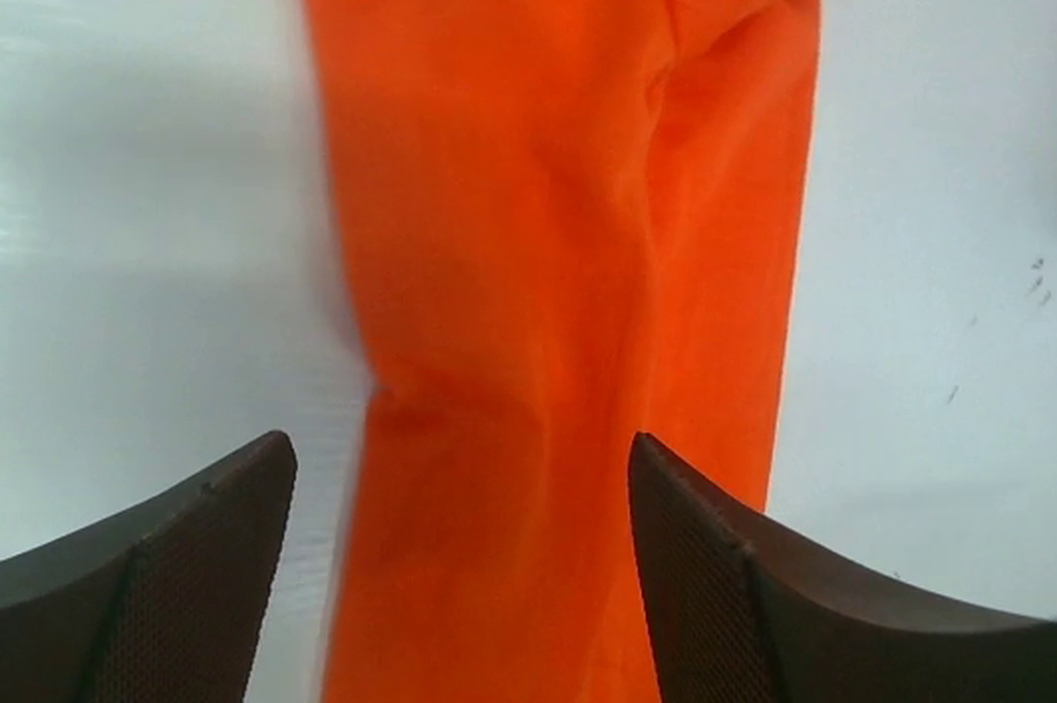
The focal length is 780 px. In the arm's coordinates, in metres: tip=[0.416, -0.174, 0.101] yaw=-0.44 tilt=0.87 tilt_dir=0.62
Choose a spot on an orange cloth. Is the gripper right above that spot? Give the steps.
Orange cloth: pixel (569, 64)
Going straight down, the gripper lands at: (313, 377)
Error right in the picture ≈ 0.068 m
Error up in the picture ≈ 0.090 m
Picture right, in the arm's axes = (cos(yaw), sin(yaw)) = (cos(-0.44), sin(-0.44)) = (0.905, -0.426)
Picture up, in the arm's axes = (-sin(yaw), cos(yaw)) = (0.426, 0.905)
Move = error right × picture right + error up × picture up = 0.068 × (0.905, -0.426) + 0.090 × (0.426, 0.905) = (0.100, 0.052) m
Target = tip + move = (0.416, -0.174) + (0.100, 0.052) = (0.516, -0.122) m
Length of the move = √(0.100² + 0.052²) = 0.113 m
Lined up (within 0.02 m)? 0.113 ≥ 0.02, so no
